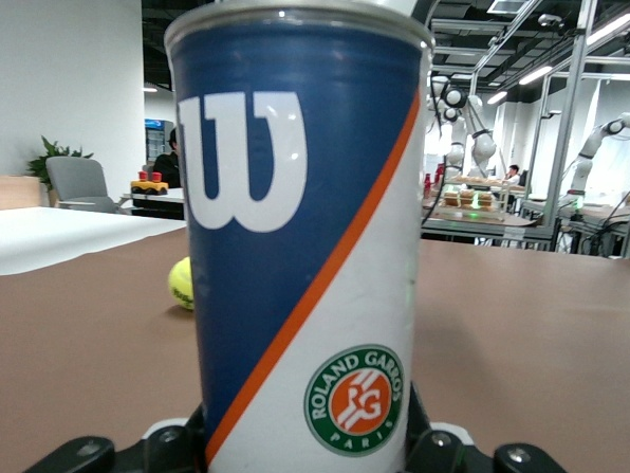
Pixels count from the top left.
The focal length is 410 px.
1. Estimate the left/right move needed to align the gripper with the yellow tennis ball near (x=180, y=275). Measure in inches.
Left 6.8 inches.
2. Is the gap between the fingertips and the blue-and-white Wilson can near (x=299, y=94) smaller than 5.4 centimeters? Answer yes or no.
No.
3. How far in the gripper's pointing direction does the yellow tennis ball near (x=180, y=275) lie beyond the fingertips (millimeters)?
About 298 millimeters.
